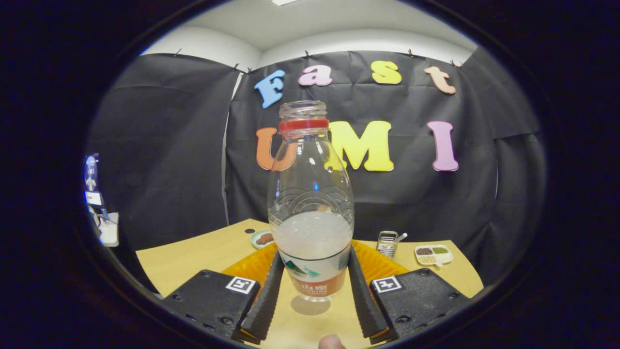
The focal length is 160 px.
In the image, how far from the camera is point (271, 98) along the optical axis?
97.6 centimetres

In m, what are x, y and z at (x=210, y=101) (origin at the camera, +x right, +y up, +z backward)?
(-0.802, 0.700, -0.877)

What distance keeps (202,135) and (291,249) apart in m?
1.168

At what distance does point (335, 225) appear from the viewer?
95 mm

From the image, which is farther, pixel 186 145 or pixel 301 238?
pixel 186 145

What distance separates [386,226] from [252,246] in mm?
588

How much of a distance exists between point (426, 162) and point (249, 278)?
775 millimetres

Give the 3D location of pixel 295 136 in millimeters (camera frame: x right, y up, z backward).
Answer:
(-12, 31, -93)

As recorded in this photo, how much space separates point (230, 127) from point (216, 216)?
2.494 ft

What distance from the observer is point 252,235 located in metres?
0.596

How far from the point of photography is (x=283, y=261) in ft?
0.362

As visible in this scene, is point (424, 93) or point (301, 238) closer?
point (301, 238)

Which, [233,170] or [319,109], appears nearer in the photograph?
[319,109]

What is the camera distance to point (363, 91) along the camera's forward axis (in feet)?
2.439

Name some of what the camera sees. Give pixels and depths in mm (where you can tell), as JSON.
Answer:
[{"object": "small metal holder", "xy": [387, 242], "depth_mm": 454}, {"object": "orange ribbed coaster", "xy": [379, 265], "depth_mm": 89}, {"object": "small teal dish", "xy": [262, 238], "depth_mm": 596}, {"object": "wooden table", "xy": [194, 264], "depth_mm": 341}, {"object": "clear plastic bottle", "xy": [310, 193]}]

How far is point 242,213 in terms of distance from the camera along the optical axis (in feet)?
3.212

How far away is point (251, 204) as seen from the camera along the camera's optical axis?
3.132 ft

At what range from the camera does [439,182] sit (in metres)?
0.568
